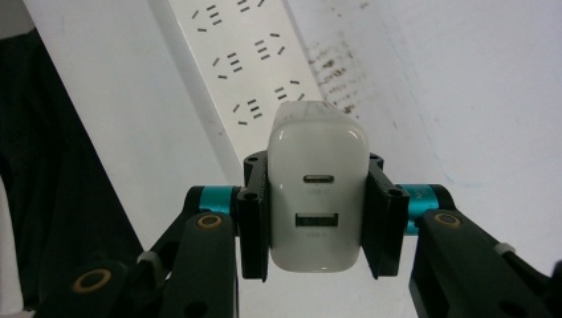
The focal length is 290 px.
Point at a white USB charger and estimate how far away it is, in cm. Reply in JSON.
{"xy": [317, 199], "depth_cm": 9.3}
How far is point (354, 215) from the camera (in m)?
0.095
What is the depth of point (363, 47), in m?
0.261
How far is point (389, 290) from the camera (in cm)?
28.2
